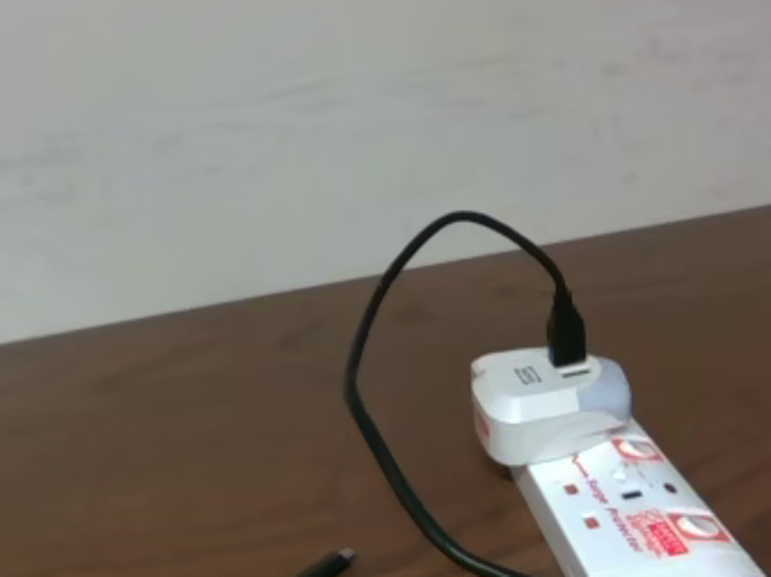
Side to side, the width of the white plug at x=547, y=410 is about 6.9 centimetres.
From the viewpoint of this photo, the white plug at x=547, y=410 is 33.0 centimetres away.
